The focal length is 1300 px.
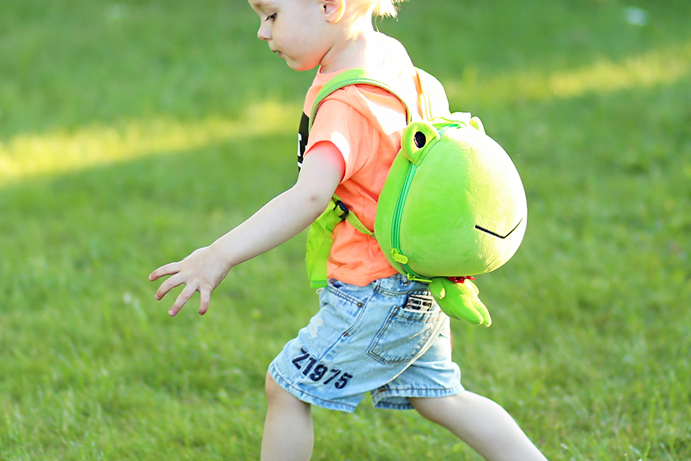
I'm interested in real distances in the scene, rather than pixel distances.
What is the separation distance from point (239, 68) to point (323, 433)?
3863 millimetres

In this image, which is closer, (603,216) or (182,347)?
(182,347)

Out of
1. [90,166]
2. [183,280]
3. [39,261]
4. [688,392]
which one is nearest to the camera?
[183,280]

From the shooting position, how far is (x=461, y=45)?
7550 millimetres

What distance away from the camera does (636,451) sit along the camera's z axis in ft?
11.8

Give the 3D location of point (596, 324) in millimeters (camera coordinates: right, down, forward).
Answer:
(853, 320, 4432)

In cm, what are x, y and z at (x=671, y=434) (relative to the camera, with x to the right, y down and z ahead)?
(92, 57, 367)

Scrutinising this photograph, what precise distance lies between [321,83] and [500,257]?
57 cm

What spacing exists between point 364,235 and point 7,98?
4010 mm

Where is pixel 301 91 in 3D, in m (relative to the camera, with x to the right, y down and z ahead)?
(-0.24, -0.75, 6.96)

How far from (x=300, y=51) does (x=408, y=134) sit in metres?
0.33

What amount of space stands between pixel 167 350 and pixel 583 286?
1.49 meters

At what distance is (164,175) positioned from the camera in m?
5.73

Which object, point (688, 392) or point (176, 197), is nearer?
point (688, 392)

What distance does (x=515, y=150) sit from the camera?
19.6 feet

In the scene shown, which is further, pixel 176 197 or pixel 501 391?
pixel 176 197

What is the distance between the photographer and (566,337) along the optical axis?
429 centimetres

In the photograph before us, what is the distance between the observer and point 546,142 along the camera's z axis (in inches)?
238

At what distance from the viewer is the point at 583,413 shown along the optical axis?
3817mm

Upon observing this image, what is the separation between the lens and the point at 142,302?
177 inches

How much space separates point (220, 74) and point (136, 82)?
18.3 inches

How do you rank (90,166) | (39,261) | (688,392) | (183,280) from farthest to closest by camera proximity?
(90,166) → (39,261) → (688,392) → (183,280)

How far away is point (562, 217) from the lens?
531 centimetres
